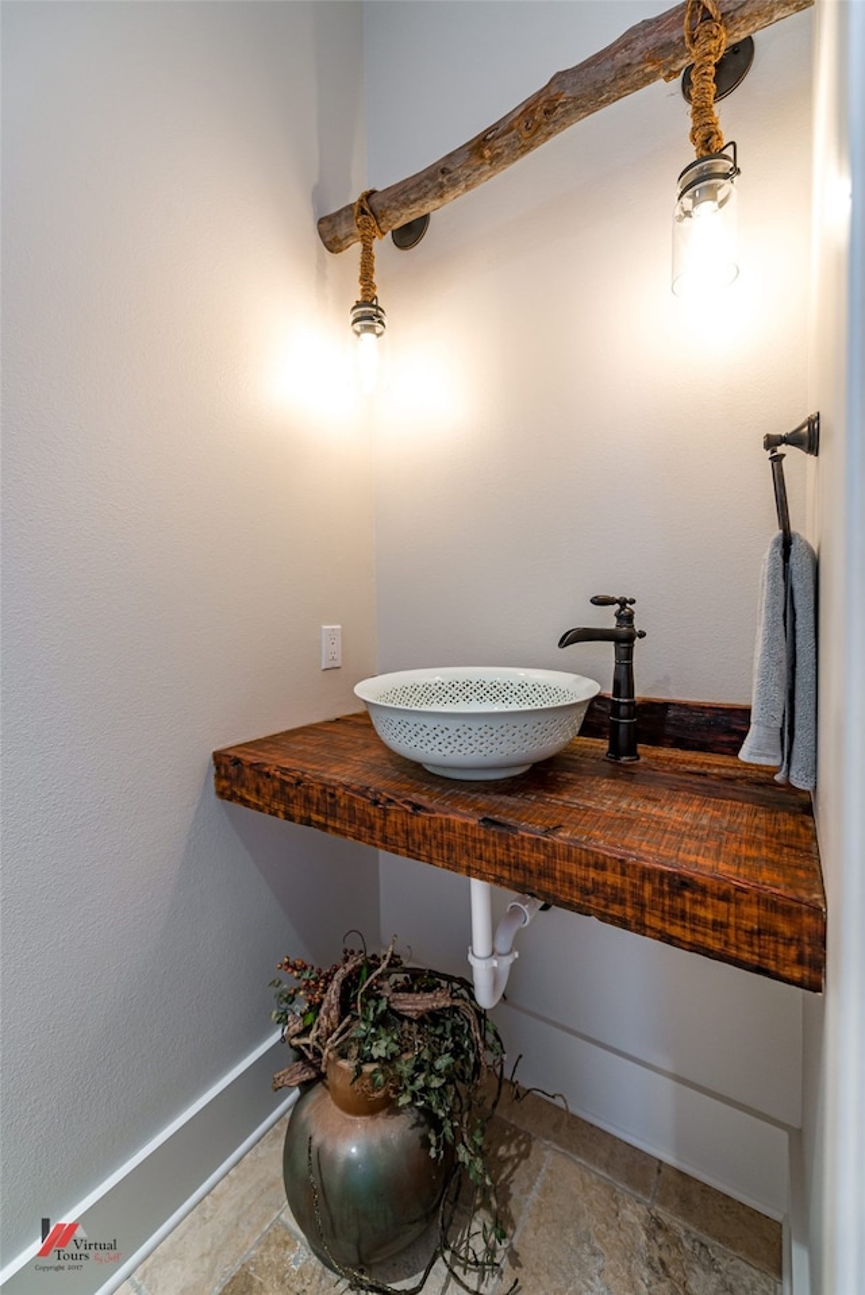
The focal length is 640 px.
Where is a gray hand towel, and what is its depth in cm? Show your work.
Pixel: (785, 666)
Edges: (783, 779), (794, 534)
Span in pixels = sqrt((794 - 783)^2 + (779 - 534)^2) = 245 px
Actual span ≈ 35.0 cm
Distance from the camera = focal length * actual span / span in pixels = 640 * 35.0 / 245 = 91.4 cm
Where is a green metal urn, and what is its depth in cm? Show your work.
Pixel: (358, 1171)
Edges: (334, 1060), (377, 1263)
Span in pixels = sqrt((377 - 334)^2 + (1263 - 1060)^2) = 208 px
Actual span ≈ 36.0 cm
Distance from the camera = focal length * actual span / span in pixels = 640 * 36.0 / 208 = 110.8 cm
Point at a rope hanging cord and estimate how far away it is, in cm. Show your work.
Pixel: (366, 245)
Edges: (365, 189), (369, 300)
Span in pixels = sqrt((369 - 365)^2 + (300 - 189)^2) = 111 px
Actual span ≈ 24.5 cm
Distance from the camera = focal length * actual span / span in pixels = 640 * 24.5 / 111 = 141.3 cm
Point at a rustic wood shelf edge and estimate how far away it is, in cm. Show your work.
Pixel: (576, 835)
Edges: (214, 754), (819, 883)
Span in pixels = sqrt((819 - 214)^2 + (883 - 754)^2) = 619 px
Actual span ≈ 93.1 cm
Distance from the camera = focal length * actual span / span in pixels = 640 * 93.1 / 619 = 96.3 cm
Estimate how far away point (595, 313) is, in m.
1.343
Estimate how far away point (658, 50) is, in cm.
108.1
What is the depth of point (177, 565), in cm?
122.9
